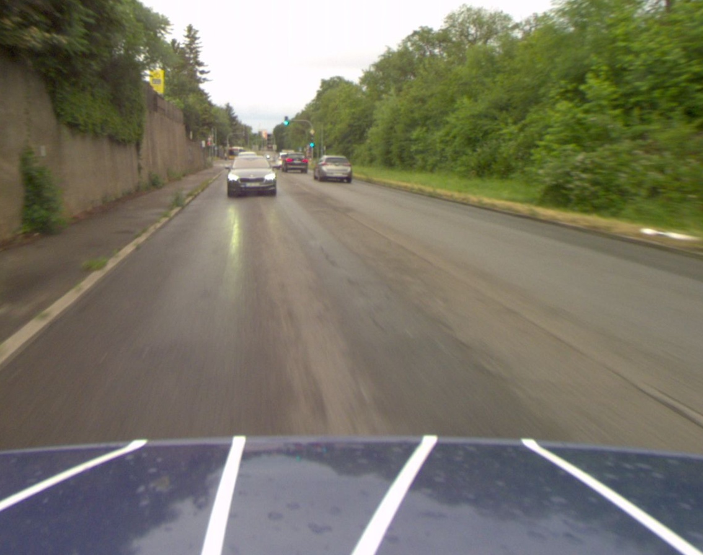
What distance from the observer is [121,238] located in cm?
1016

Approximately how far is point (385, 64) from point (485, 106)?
109 ft

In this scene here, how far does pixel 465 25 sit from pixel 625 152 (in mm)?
37922

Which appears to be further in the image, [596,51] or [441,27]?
[441,27]

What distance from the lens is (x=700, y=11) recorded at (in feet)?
53.7

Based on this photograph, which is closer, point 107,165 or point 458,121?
point 107,165

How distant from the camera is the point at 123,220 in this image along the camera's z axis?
12.6m

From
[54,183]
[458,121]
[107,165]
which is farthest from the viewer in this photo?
[458,121]

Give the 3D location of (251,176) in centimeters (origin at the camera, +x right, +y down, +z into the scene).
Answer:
(-356, -349, 1927)

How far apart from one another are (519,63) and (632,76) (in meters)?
7.58

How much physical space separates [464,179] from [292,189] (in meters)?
7.94

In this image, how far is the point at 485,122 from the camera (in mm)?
26761

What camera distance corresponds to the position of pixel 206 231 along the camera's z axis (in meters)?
11.7

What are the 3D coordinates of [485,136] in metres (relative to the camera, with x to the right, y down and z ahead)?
(5.97, -6.57, 26.88)

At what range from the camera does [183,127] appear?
35.1 m

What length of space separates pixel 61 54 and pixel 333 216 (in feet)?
23.3

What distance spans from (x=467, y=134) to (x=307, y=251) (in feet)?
66.1

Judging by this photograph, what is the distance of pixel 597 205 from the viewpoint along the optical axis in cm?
1568

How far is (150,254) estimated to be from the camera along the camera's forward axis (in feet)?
30.1

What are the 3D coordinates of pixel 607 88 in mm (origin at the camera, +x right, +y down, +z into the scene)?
(6980, -5357, 16662)

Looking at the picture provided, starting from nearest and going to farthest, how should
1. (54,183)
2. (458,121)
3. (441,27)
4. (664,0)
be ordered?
1. (54,183)
2. (664,0)
3. (458,121)
4. (441,27)

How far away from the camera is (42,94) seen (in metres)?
10.2

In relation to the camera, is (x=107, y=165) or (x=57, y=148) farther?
(x=107, y=165)
